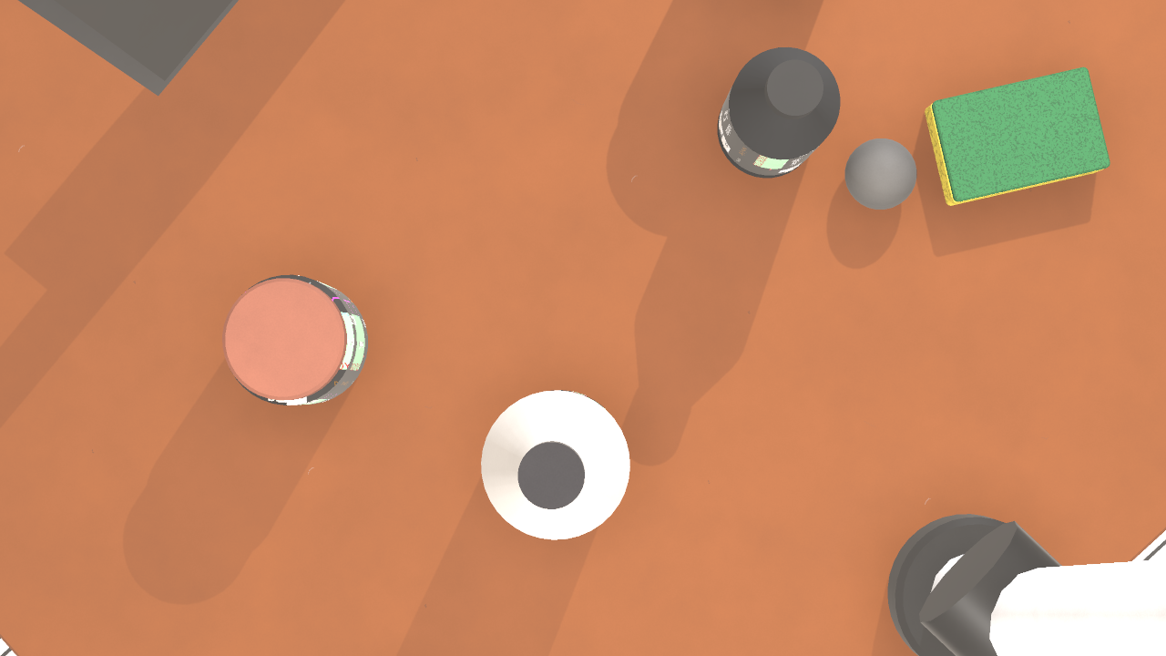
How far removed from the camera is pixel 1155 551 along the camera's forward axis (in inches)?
79.45

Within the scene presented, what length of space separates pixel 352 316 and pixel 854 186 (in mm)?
308

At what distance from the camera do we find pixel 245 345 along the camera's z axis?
40.46 inches

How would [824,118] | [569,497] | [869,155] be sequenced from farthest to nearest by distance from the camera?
[869,155], [824,118], [569,497]

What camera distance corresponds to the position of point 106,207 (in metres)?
1.12

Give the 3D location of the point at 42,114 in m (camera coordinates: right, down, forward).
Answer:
(-0.333, -0.131, 1.127)

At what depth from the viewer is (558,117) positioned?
1.13 metres

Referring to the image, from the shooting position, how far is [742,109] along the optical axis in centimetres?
101.0

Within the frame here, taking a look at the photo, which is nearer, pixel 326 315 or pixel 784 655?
pixel 326 315

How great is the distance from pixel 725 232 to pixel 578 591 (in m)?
0.24

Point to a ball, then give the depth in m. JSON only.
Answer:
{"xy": [880, 173], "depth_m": 1.082}

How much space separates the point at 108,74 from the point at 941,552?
1.910 feet

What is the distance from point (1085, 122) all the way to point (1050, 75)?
35 millimetres

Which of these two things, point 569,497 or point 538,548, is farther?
point 538,548

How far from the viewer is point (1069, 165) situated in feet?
3.59

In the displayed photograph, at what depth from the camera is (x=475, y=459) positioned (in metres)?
1.12

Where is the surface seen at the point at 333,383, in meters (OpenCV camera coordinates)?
(-0.142, 0.031, 1.045)

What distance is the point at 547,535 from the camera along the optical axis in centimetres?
92.7
